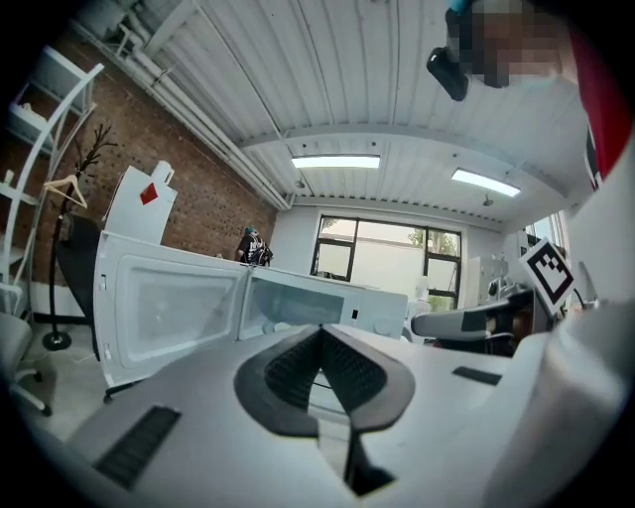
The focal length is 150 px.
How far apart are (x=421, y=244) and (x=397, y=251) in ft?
1.753

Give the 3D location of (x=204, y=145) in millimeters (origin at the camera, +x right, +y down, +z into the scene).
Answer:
(-1543, -1473, 1496)

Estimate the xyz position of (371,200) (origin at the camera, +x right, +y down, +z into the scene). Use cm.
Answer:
(108.6, -105.1, 284.8)

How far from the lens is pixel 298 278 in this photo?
0.362m

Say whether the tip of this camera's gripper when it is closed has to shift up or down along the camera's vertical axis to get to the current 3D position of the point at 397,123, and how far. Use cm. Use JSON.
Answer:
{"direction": "up", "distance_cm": 144.1}

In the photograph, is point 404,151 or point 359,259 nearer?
point 404,151

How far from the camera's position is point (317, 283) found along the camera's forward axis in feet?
1.145

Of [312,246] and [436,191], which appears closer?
[436,191]

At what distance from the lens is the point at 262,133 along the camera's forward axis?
1707mm

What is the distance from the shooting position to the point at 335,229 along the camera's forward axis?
3268 mm

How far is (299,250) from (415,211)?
98.88 inches

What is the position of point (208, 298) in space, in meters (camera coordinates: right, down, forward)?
(-0.235, 0.098, 0.275)

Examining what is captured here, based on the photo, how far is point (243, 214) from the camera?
8.196 ft

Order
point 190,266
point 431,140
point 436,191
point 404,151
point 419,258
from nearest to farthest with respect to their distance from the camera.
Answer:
point 190,266, point 431,140, point 404,151, point 436,191, point 419,258

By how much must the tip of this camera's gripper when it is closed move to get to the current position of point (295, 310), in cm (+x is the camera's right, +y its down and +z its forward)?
(-10.2, 18.5, 48.7)

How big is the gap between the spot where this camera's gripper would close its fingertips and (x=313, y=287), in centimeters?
24.3

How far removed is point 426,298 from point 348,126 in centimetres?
264.5

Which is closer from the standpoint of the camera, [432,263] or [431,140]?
[431,140]

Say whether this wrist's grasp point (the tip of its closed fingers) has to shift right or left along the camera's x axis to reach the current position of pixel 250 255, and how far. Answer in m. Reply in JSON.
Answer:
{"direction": "left", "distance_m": 0.805}

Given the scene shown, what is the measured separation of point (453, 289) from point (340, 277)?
2354 mm

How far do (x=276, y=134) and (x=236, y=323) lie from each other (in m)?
2.186

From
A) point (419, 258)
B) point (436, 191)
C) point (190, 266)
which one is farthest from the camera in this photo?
point (419, 258)

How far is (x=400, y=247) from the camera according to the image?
9.248 ft

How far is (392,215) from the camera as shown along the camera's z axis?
110.58 inches

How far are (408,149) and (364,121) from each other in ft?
2.179

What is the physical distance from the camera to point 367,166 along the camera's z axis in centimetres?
156.2

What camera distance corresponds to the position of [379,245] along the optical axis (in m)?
2.943
